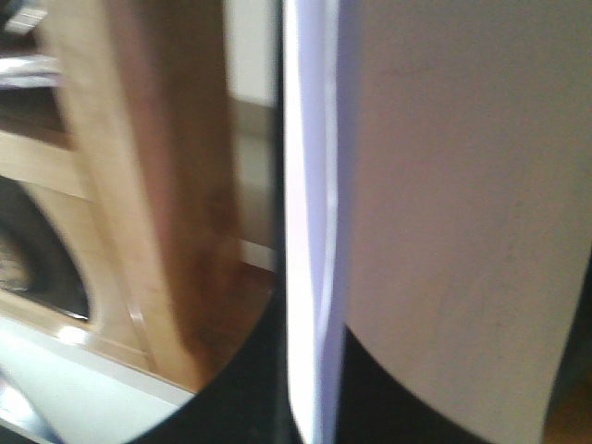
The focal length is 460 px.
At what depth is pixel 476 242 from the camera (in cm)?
23.3

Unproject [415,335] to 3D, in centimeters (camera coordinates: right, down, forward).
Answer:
(6.5, 7.1, 25.3)

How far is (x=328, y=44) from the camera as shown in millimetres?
76

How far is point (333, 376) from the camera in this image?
77 mm

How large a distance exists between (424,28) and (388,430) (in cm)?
16.7

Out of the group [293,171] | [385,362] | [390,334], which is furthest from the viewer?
[390,334]

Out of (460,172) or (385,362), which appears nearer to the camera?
(385,362)

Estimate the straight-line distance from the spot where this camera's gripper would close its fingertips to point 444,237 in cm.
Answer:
12.4

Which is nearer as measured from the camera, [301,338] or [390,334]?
[301,338]

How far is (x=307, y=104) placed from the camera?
0.072m

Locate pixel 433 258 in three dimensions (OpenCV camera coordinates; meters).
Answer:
(0.065, 0.025, 0.222)

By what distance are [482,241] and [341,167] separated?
8.7cm

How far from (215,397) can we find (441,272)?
7.13 inches

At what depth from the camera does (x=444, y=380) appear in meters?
0.281

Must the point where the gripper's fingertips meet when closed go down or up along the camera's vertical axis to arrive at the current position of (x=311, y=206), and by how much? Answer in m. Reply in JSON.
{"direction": "up", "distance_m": 0.030}

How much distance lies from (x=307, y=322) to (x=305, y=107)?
0.048m

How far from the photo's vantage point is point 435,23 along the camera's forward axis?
188 millimetres

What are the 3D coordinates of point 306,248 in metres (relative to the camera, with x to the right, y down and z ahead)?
(0.001, 0.007, 0.074)

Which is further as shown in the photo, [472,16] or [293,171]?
[472,16]

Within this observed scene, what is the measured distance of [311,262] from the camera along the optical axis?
73 millimetres

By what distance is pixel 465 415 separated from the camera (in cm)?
29.8

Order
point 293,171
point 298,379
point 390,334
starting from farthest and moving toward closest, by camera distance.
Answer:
point 390,334
point 298,379
point 293,171

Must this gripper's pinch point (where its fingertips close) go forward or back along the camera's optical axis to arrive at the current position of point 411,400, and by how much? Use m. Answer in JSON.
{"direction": "back", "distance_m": 0.051}

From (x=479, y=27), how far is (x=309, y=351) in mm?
164

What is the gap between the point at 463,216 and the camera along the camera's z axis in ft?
0.735

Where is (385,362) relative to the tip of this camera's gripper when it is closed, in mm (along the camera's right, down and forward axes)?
(29, 21, 31)

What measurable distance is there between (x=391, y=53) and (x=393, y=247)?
0.277 feet
